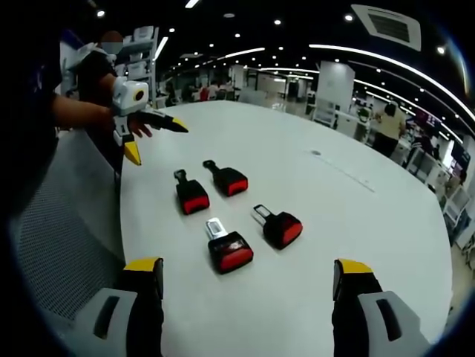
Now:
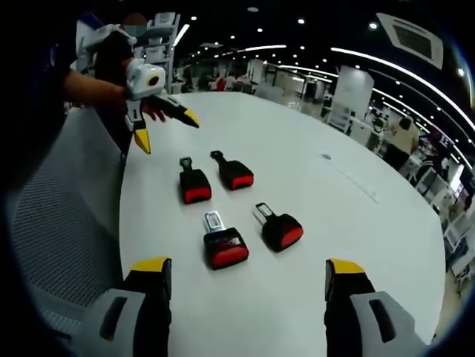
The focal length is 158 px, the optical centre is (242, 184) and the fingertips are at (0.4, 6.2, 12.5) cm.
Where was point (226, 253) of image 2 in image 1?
[231, 257]
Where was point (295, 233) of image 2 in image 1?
[294, 229]
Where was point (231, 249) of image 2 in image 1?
[236, 252]
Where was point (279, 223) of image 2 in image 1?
[278, 222]
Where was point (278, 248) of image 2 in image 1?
[281, 245]
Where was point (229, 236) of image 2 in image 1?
[232, 239]
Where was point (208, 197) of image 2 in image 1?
[206, 205]
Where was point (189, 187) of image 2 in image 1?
[187, 198]
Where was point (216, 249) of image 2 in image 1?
[221, 254]
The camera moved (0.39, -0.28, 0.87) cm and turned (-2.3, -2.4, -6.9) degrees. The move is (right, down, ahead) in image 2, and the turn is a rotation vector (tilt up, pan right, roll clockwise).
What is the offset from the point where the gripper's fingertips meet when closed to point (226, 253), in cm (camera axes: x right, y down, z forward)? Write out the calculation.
Match in image 1: (231, 257)
Lens distortion: small
Corrected for the turn = (231, 257) rotated by (2.3, 2.4, 6.9) degrees = (230, 248)
Parallax in y = 248 - 253 = -5 px, too small to triangulate
Depth by eye ≈ 17.9 cm
Right of the camera ≈ -2.0 cm
Down from the camera ≈ 8.4 cm
From the fingertips = (right, down, depth) - fingertips = (-2.0, 8.4, 17.9) - (0.4, 6.2, 12.5) = (-2.4, 2.2, 5.4) cm
Between the fingers? no
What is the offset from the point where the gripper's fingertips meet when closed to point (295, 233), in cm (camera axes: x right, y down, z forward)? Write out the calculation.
Match in image 1: (294, 229)
Lens distortion: small
Corrected for the turn = (294, 229) rotated by (2.3, 2.4, 6.9) degrees = (295, 229)
Parallax in y = 229 - 233 = -4 px, too small to triangulate
Depth by eye ≈ 21.4 cm
Right of the camera ≈ 7.7 cm
Down from the camera ≈ 7.1 cm
From the fingertips = (right, down, depth) - fingertips = (7.7, 7.1, 21.4) - (0.4, 6.2, 12.5) = (7.3, 0.9, 8.9) cm
Between the fingers? no
